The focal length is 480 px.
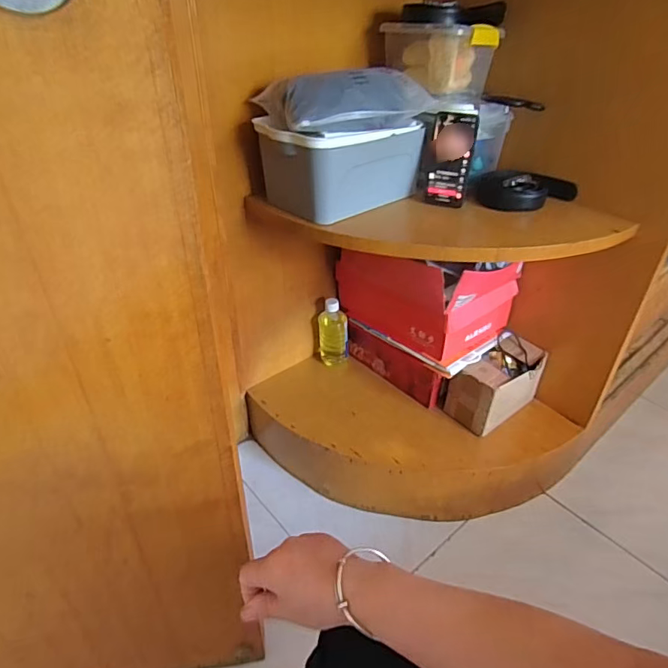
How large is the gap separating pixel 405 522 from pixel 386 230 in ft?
2.010

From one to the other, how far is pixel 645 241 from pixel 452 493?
58.5 cm

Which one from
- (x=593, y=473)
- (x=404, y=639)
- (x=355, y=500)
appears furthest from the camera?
(x=593, y=473)

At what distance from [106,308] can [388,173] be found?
0.588 m

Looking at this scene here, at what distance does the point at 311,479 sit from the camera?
1.075 m

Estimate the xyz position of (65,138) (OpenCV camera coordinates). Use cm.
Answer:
(-17.4, -12.7, 31.1)

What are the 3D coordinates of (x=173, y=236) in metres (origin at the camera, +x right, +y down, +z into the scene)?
(-0.119, -0.072, 0.357)

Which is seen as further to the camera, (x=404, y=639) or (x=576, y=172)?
(x=576, y=172)

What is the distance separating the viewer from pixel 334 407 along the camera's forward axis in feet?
3.548

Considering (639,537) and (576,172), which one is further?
(639,537)

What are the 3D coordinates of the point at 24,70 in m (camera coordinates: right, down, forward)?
(-0.185, -0.158, 0.287)

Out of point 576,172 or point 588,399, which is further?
point 588,399

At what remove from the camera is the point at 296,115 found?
71.5 cm

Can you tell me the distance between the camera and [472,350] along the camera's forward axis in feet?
3.373

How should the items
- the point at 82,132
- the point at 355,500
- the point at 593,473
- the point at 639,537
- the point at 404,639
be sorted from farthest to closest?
1. the point at 593,473
2. the point at 639,537
3. the point at 355,500
4. the point at 404,639
5. the point at 82,132

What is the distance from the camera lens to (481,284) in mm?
886

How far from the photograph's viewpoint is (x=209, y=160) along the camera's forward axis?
2.661 feet

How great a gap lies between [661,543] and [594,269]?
26.31 inches

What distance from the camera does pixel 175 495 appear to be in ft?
1.739

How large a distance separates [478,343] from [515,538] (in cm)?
41.8

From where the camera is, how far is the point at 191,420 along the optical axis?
1.528ft

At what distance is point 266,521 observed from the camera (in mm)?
1012

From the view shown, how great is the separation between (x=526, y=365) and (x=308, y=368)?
0.504 m
